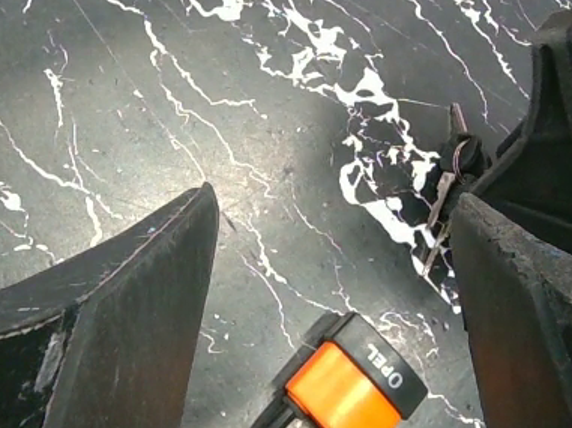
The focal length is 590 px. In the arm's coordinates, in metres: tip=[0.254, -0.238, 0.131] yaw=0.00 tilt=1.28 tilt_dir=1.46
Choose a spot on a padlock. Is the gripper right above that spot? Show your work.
Padlock: pixel (356, 389)
Where the gripper would land: (237, 275)
Error right in the picture ≈ 0.046 m
Error up in the picture ≈ -0.045 m
Picture right, in the arm's axes = (cos(yaw), sin(yaw)) = (cos(0.00), sin(0.00)) = (1.000, 0.000)
Picture up, in the arm's axes = (-sin(yaw), cos(yaw)) = (0.000, 1.000)
Move = error right * picture right + error up * picture up = 0.046 * (1.000, 0.000) + (-0.045) * (0.000, 1.000) = (0.046, -0.045) m
New position = tip + move = (0.254, -0.238) + (0.046, -0.045) = (0.300, -0.283) m
Distance to move = sqrt(0.046^2 + (-0.045)^2) = 0.064 m
Lined up (within 0.02 m)? 0.064 >= 0.02, so no
